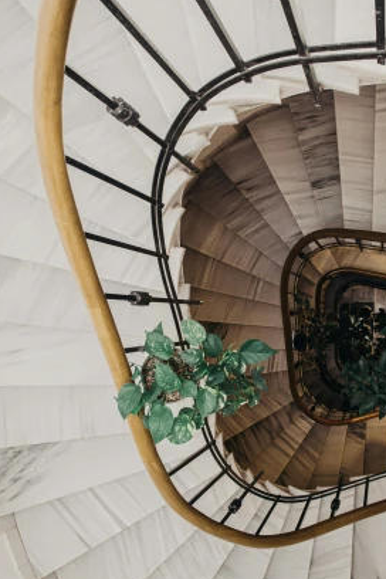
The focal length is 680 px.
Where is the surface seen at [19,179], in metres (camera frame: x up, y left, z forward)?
(0.51, 0.80, 3.26)

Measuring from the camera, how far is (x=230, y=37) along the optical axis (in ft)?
8.51

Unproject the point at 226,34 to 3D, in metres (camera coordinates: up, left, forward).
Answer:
(0.90, -0.12, 2.44)

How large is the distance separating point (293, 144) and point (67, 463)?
7.97 ft

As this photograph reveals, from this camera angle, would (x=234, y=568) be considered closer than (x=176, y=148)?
No

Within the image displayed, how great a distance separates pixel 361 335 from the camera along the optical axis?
511cm

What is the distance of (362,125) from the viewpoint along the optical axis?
396 centimetres

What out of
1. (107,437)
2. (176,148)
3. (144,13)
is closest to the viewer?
(144,13)

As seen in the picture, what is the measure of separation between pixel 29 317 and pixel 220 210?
171 centimetres

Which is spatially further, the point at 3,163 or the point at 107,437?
the point at 107,437

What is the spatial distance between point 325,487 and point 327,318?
1.36m

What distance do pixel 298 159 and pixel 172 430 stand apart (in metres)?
2.71

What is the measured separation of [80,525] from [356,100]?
2932mm

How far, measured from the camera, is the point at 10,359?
3.62 m

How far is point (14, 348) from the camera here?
11.9ft

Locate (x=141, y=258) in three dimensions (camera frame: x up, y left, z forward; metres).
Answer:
(0.15, 0.25, 3.37)

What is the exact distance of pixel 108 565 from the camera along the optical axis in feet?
13.3

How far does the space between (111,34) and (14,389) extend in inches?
75.8

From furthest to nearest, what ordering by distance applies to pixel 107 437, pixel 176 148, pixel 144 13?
pixel 107 437, pixel 176 148, pixel 144 13

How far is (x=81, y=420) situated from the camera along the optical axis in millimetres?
3649

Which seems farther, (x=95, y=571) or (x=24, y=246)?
(x=95, y=571)

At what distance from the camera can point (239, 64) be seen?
8.47ft

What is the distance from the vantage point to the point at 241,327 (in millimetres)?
4988
